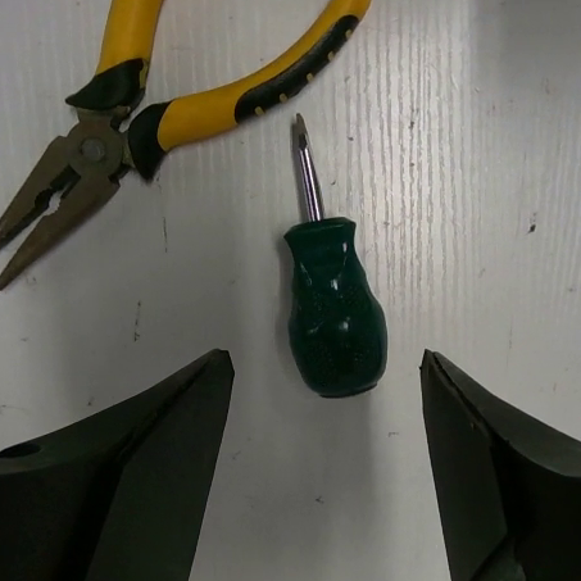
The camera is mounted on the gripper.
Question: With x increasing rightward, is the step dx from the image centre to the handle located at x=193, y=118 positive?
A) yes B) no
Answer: B) no

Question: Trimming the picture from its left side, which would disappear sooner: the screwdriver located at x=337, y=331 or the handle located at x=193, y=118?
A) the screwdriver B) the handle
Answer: B) the handle

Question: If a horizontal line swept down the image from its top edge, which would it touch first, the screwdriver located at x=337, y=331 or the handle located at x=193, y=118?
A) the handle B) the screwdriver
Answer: A) the handle

